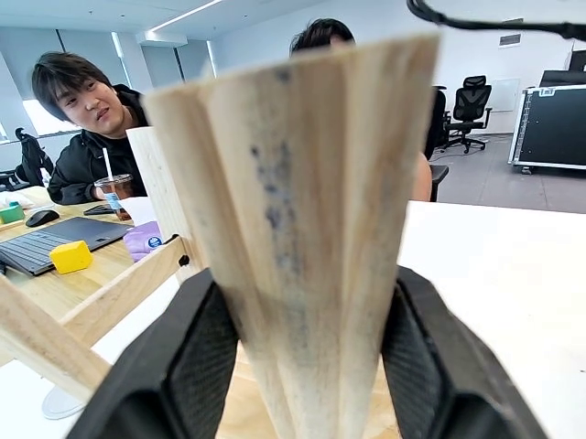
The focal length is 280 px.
The actual distance between the surface at (x=380, y=100) and the surface at (x=10, y=240) is close to 35 inches.
In this photo, of the yellow block seen at (x=70, y=257) and the surface at (x=380, y=100), the more distant one is the yellow block seen at (x=70, y=257).
From the viewpoint of this photo, the surface at (x=573, y=259) is 15 inches away.
The surface at (x=505, y=389) is at a depth of 2 inches.
Measured from the camera, the surface at (x=10, y=240) is 25 inches away.
The camera is separated from the surface at (x=238, y=185) by 2 inches.
